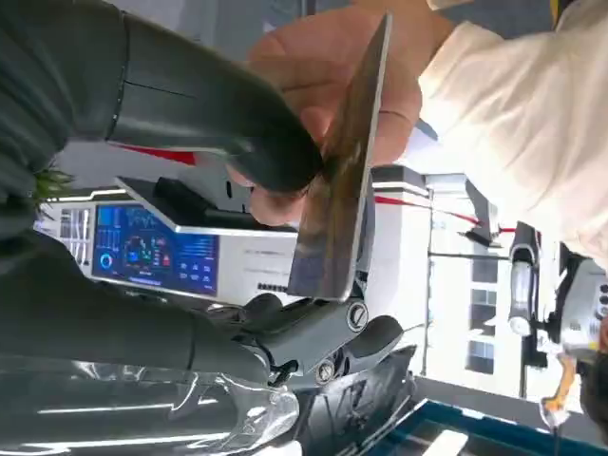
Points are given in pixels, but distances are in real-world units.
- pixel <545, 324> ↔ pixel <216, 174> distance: 1.41 m.
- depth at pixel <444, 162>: 5.27 m.
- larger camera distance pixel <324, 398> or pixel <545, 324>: Pixel <324, 398>.
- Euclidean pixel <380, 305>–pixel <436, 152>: 2.23 m.
